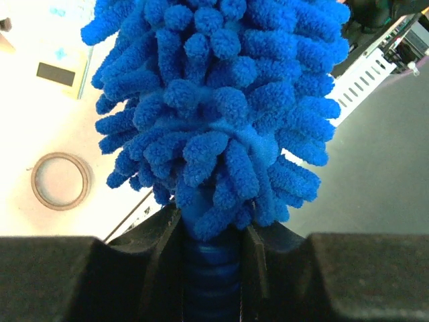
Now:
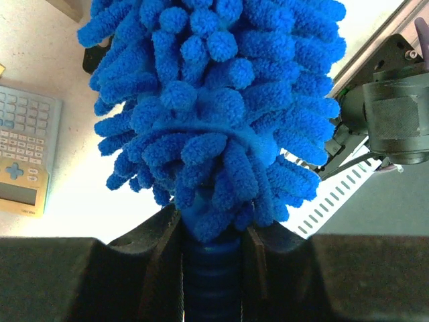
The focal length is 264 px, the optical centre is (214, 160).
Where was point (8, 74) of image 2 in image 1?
out of view
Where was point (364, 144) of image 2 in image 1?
[377, 47]
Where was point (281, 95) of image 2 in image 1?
moved
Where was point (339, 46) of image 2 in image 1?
moved
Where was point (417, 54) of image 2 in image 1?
out of view
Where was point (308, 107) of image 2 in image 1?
moved
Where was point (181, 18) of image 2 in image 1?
moved
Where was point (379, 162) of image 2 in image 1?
[394, 66]
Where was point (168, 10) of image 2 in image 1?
moved
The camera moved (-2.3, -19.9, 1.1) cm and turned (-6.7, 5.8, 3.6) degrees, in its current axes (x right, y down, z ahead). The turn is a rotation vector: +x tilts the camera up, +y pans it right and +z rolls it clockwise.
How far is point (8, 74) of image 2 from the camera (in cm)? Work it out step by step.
In image 1: out of view, so can't triangulate
Depth ~ 32.5 cm
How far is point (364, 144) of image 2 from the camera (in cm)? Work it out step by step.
In image 1: (377, 47)
Lens distortion: small
Corrected for the turn = (377, 47) rotated by (6.7, -5.8, -3.6) degrees = (342, 6)
Parallax in y = 6 - 144 = -138 px
Pixels from centre = 6 - 160 = -154 px
Depth = (focal length * move down - pixels from centre * move ahead) / parallax = (264 * (-19.9) - (-154) * 1.1) / (-138) = (-5253.6 - (-169.4)) / (-138) = -5084.2 / (-138) = 36.8 cm
